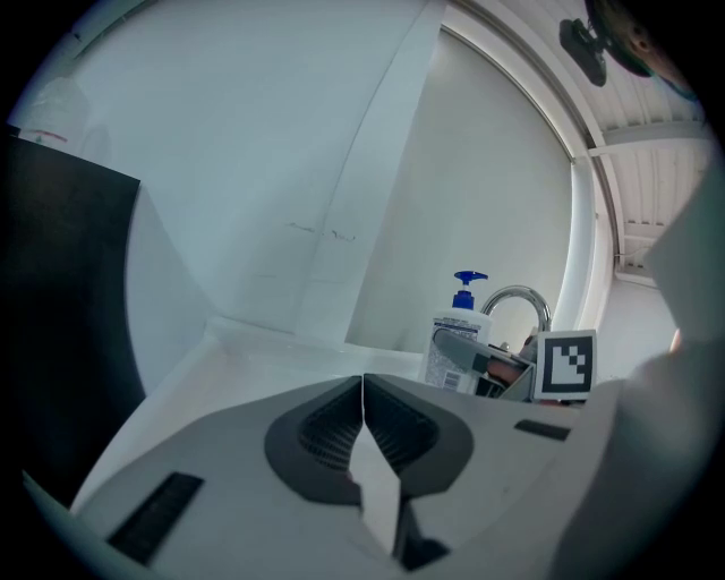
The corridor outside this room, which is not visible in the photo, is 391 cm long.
Question: How far does the camera sit from the spot at (279, 210)?
Answer: Somewhere near 25.2 centimeters.

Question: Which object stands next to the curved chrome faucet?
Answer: A white pump bottle with a blue top stands next to the faucet.

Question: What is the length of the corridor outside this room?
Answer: The corridor outside this room is 391 cm long.

Question: What's the camera-distance offset of the spot at (437, 222) beyond the spot at (218, 257)?
Answer: 24.8 centimeters farther.

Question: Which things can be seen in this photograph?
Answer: Visible are gripper fingers, a pump dispenser, a chrome faucet, a black-and-white square marker, a dark panel, pale walls and a white ceiling.

Question: Let me know the depth of the point at (445, 373).
Answer: I'd say 19.5 centimeters.

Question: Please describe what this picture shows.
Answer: The picture shows a wide-angle view past a gripper with dark fingertips toward a white basin area, with a pump bottle, a curved chrome faucet and a black-and-white square marker near pale walls.

